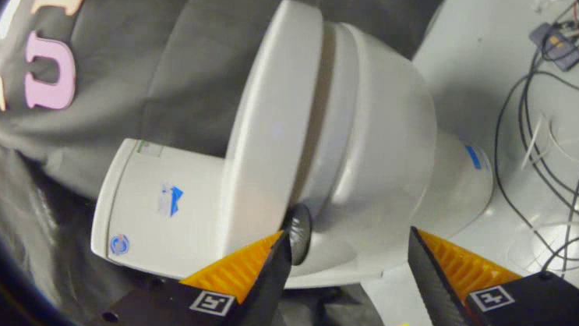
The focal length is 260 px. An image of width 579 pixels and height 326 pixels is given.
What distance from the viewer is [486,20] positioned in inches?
13.47

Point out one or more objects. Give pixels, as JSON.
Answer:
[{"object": "toilet bowl", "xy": [378, 135]}]

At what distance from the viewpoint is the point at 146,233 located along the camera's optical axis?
424mm

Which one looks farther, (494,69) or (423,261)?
(494,69)

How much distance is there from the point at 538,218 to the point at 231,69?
76.0cm

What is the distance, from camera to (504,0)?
0.29 meters

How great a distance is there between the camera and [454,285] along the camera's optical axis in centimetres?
7.9

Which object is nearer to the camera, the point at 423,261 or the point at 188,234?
the point at 423,261

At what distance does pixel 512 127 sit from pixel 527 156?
68mm

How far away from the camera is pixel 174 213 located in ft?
1.55

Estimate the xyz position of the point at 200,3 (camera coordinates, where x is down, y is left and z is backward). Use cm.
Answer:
(-44.9, 26.5, -51.0)

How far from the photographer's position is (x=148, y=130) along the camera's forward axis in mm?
711

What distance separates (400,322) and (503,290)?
1.786 feet

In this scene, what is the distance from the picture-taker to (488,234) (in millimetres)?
300

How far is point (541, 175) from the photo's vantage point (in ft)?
0.77

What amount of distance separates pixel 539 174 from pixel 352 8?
624 mm

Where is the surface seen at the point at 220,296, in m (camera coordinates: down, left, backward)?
(0.059, 0.030, -0.085)

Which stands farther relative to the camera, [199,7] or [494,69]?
[199,7]
